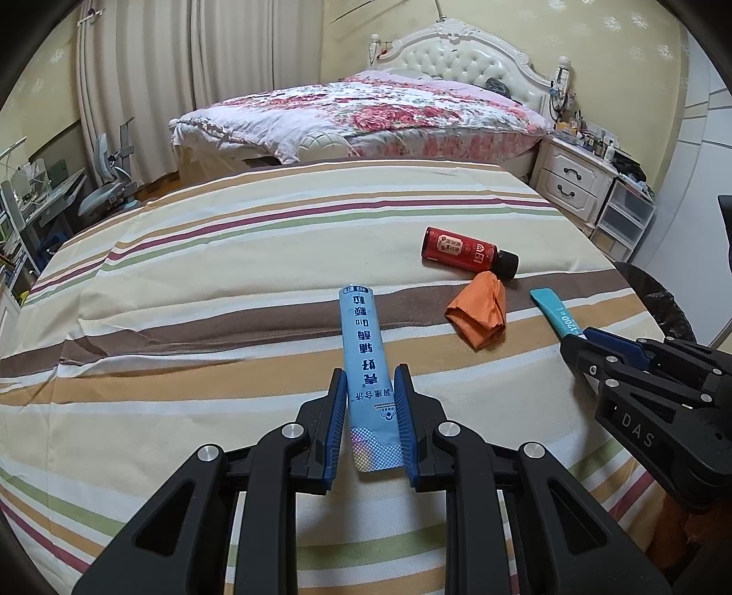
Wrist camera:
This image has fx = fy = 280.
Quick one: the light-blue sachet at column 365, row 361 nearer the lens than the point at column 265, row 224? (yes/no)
yes
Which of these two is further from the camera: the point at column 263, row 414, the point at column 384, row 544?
the point at column 263, row 414
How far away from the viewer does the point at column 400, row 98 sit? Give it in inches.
about 36.2 inches
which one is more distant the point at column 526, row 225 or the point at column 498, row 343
the point at column 526, row 225
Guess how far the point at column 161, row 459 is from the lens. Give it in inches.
about 3.9 inches
